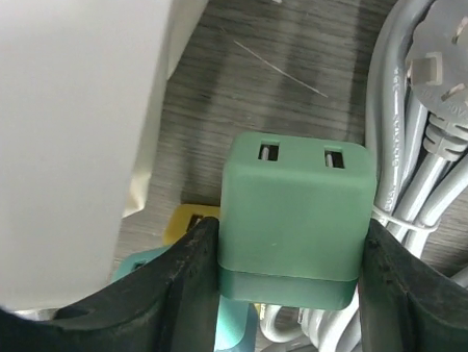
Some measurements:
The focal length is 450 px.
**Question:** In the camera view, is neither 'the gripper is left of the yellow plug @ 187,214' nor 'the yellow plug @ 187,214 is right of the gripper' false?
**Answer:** no

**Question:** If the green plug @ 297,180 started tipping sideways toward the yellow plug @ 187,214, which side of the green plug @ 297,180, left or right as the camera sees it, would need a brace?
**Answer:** left

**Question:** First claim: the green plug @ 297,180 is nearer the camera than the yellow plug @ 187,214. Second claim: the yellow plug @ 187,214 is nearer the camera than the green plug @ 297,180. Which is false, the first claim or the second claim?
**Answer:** the second claim

